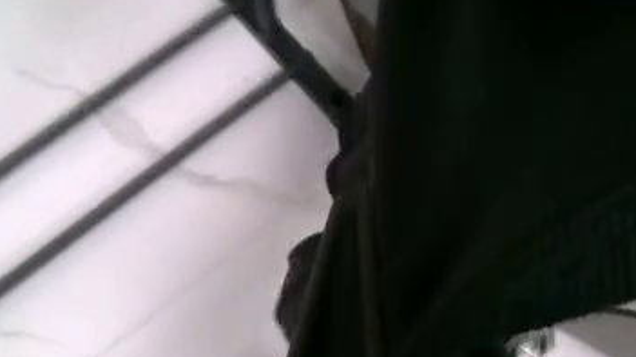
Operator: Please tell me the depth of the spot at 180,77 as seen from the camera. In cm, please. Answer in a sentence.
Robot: It's about 85.6cm away.
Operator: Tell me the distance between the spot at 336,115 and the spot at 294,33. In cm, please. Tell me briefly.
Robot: Estimated: 15.1cm.
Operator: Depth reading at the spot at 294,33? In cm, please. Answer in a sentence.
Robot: The camera is 87.3cm from the spot at 294,33.
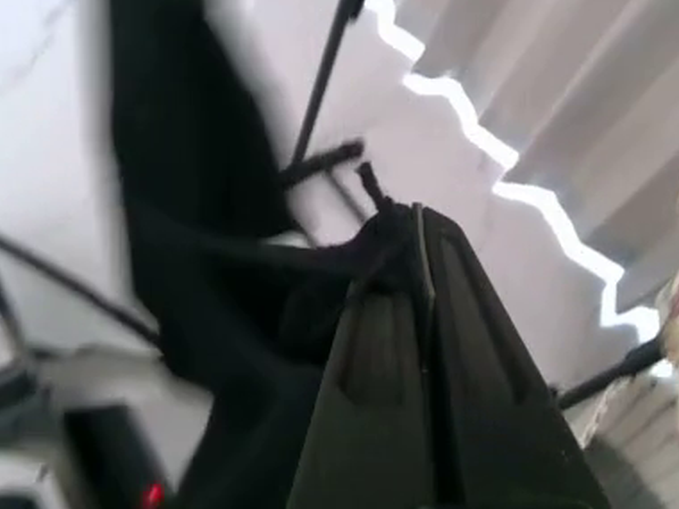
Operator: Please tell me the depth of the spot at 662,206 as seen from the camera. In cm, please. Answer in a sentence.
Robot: It's about 124.1cm away.
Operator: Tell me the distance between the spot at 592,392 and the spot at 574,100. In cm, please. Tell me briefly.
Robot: Estimated: 75.5cm.
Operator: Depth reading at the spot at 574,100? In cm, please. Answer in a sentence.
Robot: The camera is 132.1cm from the spot at 574,100.
